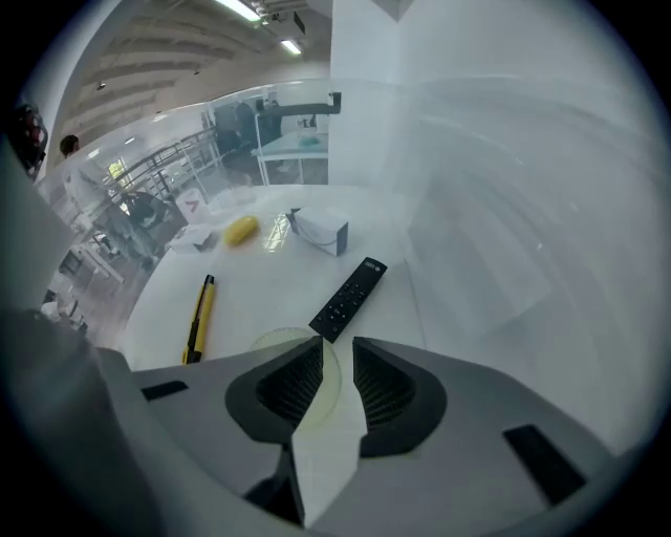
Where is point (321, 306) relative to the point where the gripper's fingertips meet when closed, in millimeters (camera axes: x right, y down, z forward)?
(-18, 15, 133)

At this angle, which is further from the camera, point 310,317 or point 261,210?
point 261,210

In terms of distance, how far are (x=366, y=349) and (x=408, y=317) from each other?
0.174 metres

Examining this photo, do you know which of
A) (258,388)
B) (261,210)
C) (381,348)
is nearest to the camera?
(258,388)

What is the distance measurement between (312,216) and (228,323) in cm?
22.9

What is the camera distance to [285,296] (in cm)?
24.7

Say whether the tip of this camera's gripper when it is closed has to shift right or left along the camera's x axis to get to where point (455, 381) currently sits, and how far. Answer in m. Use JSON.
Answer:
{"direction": "right", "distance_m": 0.059}

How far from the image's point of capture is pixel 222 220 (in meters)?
0.369

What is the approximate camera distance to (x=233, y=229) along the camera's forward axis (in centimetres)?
30.3

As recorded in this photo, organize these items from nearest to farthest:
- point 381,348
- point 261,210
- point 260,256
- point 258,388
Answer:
point 258,388 → point 381,348 → point 260,256 → point 261,210

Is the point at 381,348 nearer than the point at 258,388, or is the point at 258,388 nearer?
the point at 258,388

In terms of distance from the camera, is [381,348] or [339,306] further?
[339,306]

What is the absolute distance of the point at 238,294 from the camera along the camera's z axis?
0.246m

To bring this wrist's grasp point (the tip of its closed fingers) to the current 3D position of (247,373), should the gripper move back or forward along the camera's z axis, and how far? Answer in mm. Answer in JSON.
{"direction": "back", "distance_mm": 51}

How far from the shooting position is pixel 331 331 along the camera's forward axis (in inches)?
8.11

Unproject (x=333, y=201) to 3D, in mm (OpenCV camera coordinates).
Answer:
(-9, -163, 406)

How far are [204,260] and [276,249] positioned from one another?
16.9 cm

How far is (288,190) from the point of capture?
44.7 centimetres

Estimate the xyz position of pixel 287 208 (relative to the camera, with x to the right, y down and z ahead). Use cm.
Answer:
(-12.9, -14.3, 39.0)

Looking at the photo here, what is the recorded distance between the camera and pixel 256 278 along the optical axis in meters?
0.265

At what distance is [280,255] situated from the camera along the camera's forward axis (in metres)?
0.296

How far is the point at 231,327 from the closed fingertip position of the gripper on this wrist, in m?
0.197

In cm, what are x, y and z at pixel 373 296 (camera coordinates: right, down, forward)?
(6.0, 5.4, 25.2)

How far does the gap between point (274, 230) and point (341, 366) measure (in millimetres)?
299

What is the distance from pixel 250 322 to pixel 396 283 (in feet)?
0.822

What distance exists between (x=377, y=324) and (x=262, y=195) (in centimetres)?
46.7

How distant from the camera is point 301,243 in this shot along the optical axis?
1.032ft
